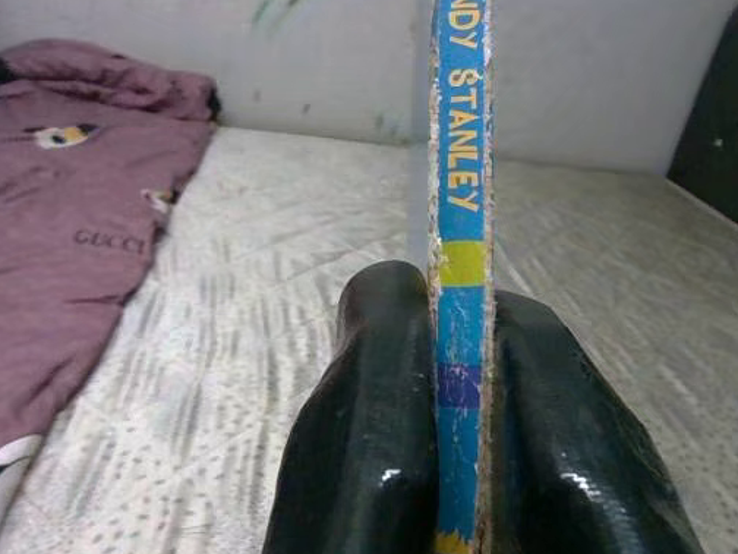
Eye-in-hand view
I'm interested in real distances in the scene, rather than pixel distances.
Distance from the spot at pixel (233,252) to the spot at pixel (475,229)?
approx. 0.86 m

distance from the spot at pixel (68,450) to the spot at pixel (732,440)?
approx. 0.73 m

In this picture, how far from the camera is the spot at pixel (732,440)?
approx. 0.69 m

